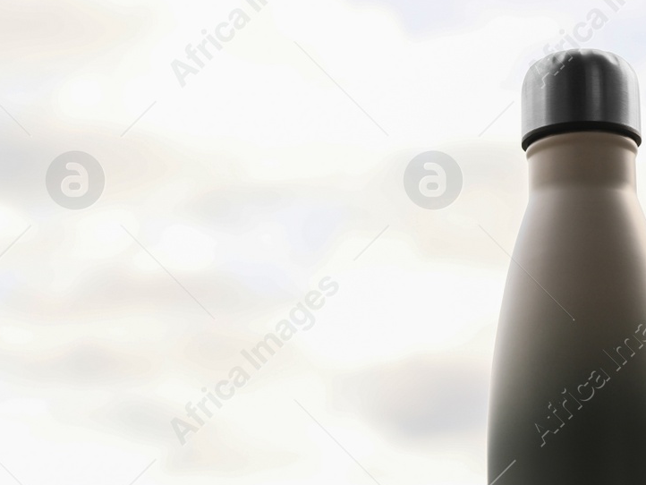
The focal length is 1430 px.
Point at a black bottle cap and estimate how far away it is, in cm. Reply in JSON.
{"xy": [581, 97], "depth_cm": 52.1}
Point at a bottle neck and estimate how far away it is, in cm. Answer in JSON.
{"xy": [583, 161], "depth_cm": 52.3}
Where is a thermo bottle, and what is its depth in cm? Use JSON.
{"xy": [591, 467], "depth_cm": 48.9}
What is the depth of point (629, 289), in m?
0.510
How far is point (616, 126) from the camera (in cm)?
52.5
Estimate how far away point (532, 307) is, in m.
0.516
